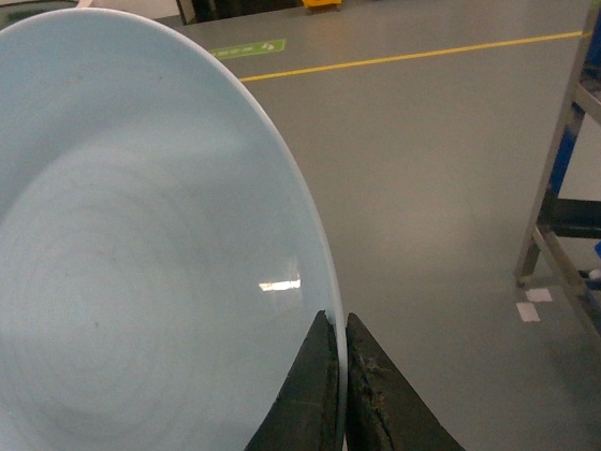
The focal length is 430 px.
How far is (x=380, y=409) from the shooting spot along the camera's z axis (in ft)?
0.230

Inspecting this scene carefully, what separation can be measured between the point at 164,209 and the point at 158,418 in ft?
0.196

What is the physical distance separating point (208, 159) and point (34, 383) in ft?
0.318

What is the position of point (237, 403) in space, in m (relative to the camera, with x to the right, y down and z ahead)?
(-0.017, 0.047, 0.114)

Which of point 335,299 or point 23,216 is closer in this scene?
point 335,299

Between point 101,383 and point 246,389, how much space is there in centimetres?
5.1

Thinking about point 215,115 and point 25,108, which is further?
point 25,108

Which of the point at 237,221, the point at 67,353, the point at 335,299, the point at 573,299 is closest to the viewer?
the point at 335,299

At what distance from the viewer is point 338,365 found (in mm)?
84

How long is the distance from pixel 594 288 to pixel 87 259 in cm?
119.6

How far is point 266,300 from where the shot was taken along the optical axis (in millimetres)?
109

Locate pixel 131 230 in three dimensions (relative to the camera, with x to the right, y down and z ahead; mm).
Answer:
(-52, 2, 130)

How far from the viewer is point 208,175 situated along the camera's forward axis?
0.116 m

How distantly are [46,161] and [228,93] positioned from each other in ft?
0.282

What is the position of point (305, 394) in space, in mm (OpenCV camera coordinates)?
(1, 28, 71)

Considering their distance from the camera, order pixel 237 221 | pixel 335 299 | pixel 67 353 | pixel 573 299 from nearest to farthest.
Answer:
pixel 335 299, pixel 237 221, pixel 67 353, pixel 573 299

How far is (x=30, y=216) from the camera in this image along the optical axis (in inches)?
5.75

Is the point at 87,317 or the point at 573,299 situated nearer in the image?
the point at 87,317

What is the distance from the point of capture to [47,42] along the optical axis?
12.1 cm

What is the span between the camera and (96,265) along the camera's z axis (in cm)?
13.4

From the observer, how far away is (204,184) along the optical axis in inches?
4.63

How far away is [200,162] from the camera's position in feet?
0.388

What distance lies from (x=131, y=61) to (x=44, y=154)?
53 millimetres
